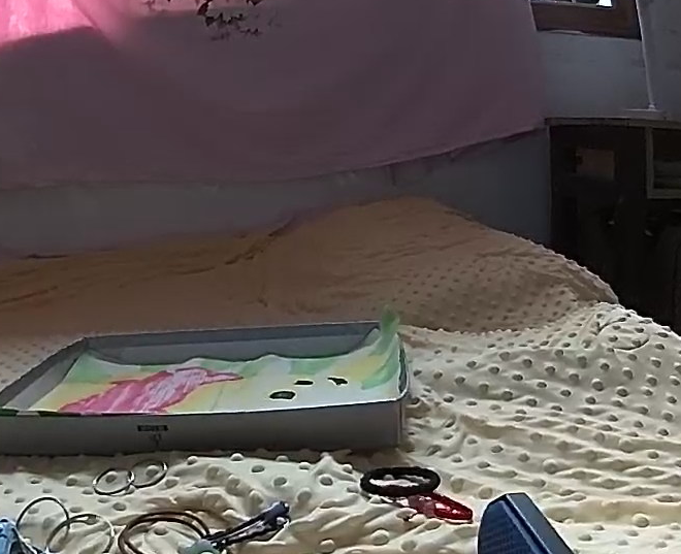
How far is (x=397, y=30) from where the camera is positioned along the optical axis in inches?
54.10

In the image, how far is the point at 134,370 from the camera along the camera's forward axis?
650 millimetres

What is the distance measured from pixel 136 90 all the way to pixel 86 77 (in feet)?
0.416

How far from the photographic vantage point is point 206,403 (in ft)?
1.795

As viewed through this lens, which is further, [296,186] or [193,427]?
[296,186]

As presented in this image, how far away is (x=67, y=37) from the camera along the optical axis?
1310 mm

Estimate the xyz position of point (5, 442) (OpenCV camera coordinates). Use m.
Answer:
(-0.263, 0.132, 0.442)

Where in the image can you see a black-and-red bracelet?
(408, 486)

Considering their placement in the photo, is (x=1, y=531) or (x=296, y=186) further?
(x=296, y=186)

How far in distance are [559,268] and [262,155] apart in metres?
0.768

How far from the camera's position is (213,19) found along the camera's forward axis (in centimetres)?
134.6

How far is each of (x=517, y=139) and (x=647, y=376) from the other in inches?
41.89

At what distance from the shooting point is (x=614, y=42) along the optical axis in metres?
1.456

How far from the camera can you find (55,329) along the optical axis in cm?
93.9

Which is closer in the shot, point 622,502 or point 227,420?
point 622,502

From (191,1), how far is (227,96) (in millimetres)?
246

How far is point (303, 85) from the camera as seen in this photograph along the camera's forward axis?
54.32 inches

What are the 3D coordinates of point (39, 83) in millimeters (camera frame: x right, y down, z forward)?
(-683, -470, 1320)
